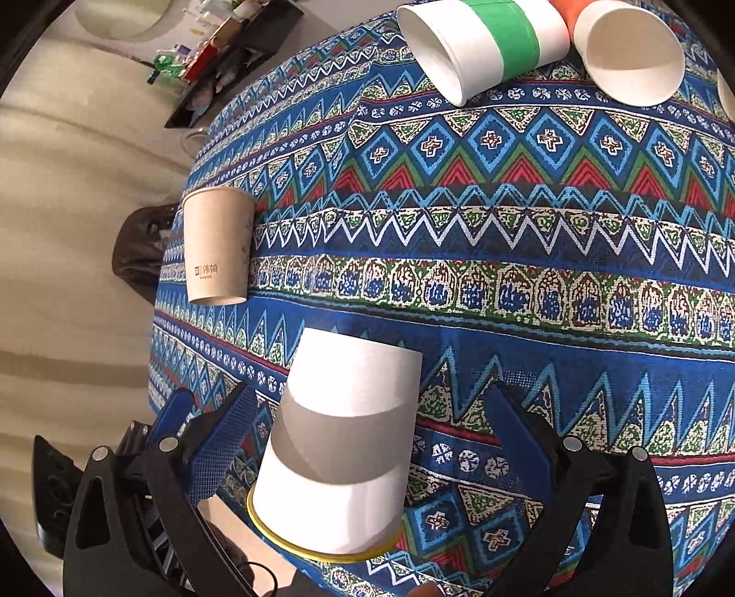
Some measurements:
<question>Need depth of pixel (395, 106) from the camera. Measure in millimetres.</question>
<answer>Roughly 167 mm.</answer>
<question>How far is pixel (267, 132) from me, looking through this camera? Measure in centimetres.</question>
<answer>I'd say 26.6 cm.</answer>
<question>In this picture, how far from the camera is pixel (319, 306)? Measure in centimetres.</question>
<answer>Approximately 17.5 cm.</answer>
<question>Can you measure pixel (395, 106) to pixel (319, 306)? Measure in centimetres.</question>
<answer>They're about 15.4 cm apart.</answer>
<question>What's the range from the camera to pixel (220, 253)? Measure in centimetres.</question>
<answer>That's 18.8 cm.</answer>
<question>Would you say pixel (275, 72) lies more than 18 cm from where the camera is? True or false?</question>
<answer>true</answer>
